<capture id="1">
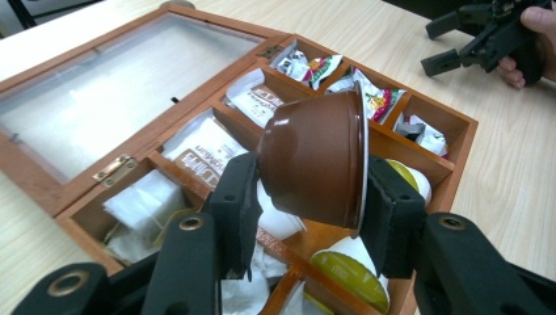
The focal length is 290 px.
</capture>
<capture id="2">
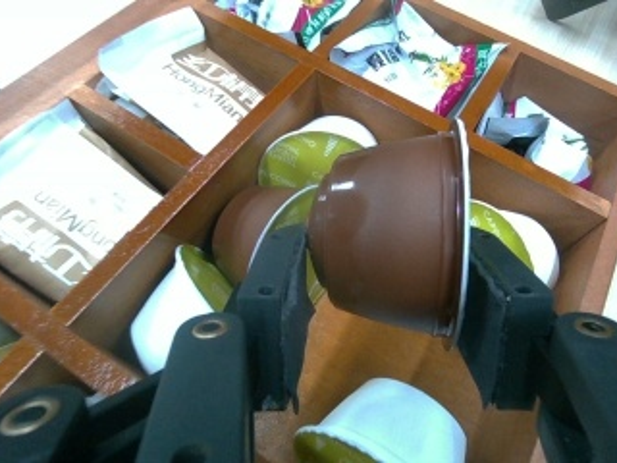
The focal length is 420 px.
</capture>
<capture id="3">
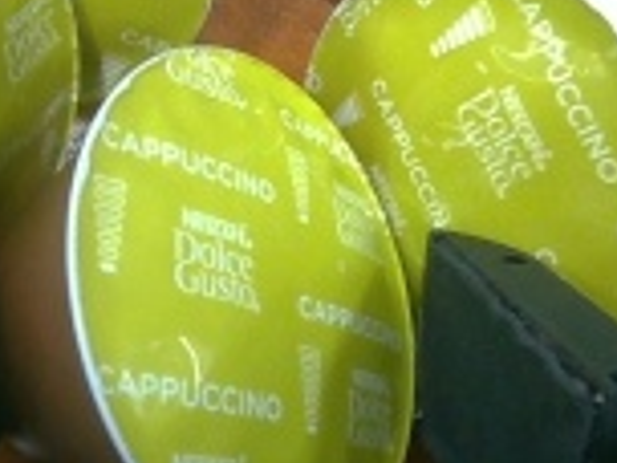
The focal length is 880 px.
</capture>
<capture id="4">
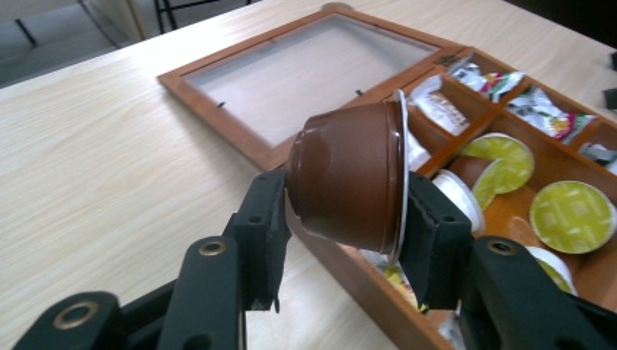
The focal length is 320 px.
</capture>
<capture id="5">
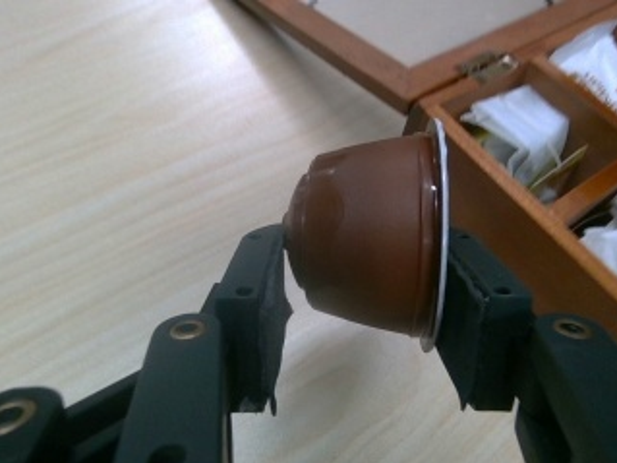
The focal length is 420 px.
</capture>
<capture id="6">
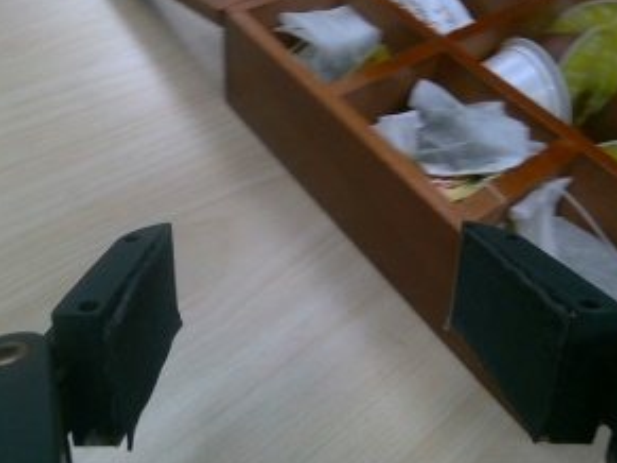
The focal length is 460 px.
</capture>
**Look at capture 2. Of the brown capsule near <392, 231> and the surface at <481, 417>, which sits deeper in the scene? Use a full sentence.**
Comparing the brown capsule near <392, 231> with the surface at <481, 417>, the object at greater depth is the surface at <481, 417>.

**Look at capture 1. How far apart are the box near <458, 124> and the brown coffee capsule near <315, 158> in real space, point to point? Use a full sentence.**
Measured point to point, the box near <458, 124> and the brown coffee capsule near <315, 158> are 22.1 cm apart.

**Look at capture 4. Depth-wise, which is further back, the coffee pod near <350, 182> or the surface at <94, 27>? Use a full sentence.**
Of the coffee pod near <350, 182> and the surface at <94, 27>, the one with the larger depth is the surface at <94, 27>.

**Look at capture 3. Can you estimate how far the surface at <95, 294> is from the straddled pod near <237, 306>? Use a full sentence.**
The straddled pod near <237, 306> and the surface at <95, 294> sit about 1.8 cm from each other.

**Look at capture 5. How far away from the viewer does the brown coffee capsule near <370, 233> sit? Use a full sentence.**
Measured from the camera, the brown coffee capsule near <370, 233> is 8.5 cm away.

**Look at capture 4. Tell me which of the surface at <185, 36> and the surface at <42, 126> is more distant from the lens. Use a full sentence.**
As for the surface at <185, 36> and the surface at <42, 126>, the farther away is the surface at <185, 36>.

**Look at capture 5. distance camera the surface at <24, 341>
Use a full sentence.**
Seen from the camera, the surface at <24, 341> lies at a depth of 16.0 cm.

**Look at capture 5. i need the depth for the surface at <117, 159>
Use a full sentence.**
Seen from the camera, the surface at <117, 159> lies at a depth of 20.4 cm.

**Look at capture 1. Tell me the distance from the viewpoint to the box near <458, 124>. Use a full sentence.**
The box near <458, 124> lies at roughly 24.9 cm from the camera.

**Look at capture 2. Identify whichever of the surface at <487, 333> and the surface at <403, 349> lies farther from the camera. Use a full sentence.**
Looking at the surface at <487, 333> and the surface at <403, 349>, the one further back is the surface at <403, 349>.

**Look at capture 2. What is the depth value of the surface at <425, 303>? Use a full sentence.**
The surface at <425, 303> lies at roughly 8.4 cm from the camera.

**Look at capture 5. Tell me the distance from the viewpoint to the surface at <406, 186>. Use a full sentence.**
The range from the camera to the surface at <406, 186> is 8.5 cm.

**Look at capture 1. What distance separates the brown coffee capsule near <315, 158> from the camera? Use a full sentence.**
Measured from the camera, the brown coffee capsule near <315, 158> is 8.6 cm away.

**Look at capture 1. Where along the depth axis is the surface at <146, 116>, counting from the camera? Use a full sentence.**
The surface at <146, 116> is at a depth of 27.3 cm.

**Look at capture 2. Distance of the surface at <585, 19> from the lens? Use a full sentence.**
Along the camera's viewing axis, the surface at <585, 19> is 26.8 cm out.

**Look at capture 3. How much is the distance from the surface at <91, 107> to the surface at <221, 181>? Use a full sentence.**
The surface at <91, 107> and the surface at <221, 181> sit about 4.3 cm from each other.

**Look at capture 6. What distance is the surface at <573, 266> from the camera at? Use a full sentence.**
From the lens, the surface at <573, 266> is about 16.2 cm away.

